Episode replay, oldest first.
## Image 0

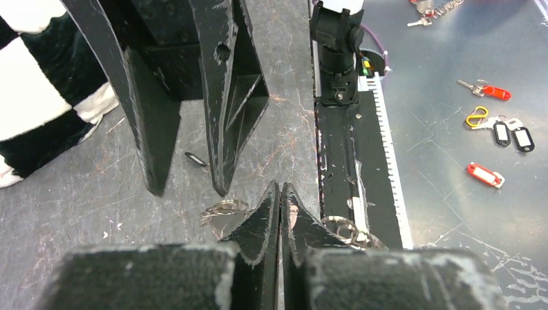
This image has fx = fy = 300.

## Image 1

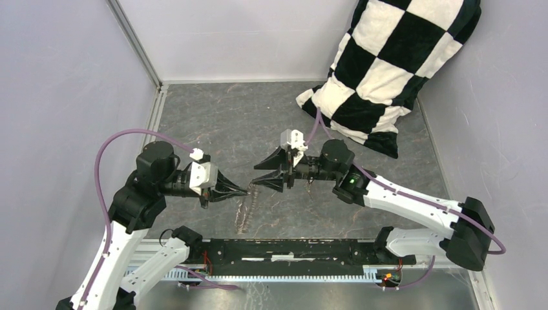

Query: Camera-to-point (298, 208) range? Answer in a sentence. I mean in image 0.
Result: From the look of it, point (298, 208) is 108 mm from the camera.
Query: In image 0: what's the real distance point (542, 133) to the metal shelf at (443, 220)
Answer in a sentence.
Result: The distance separating point (542, 133) and the metal shelf at (443, 220) is roughly 253 mm.
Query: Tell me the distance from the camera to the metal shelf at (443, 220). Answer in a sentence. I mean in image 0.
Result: Along the camera's viewing axis, the metal shelf at (443, 220) is 441 mm out.
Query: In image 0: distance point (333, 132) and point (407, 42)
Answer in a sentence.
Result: The segment joining point (333, 132) and point (407, 42) has a length of 284 mm.
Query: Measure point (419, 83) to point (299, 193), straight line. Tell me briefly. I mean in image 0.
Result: The distance of point (419, 83) from point (299, 193) is about 325 mm.
